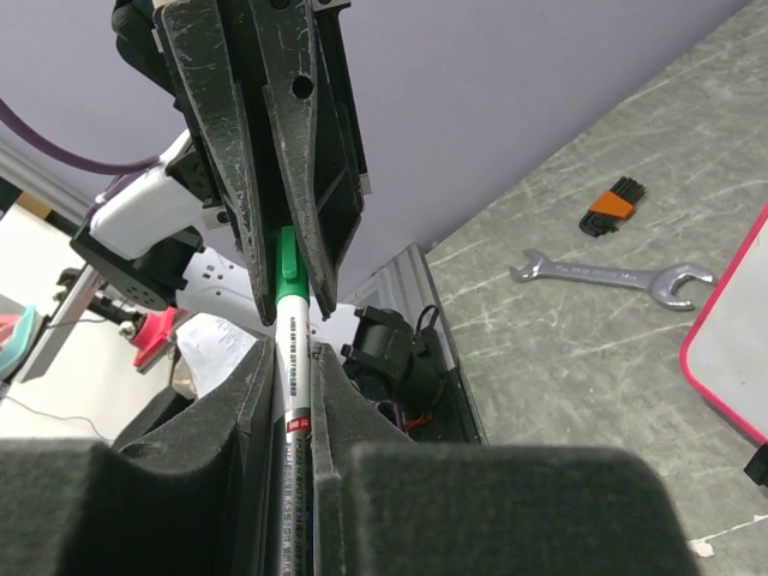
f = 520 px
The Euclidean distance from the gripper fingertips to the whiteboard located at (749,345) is 38.5 cm.
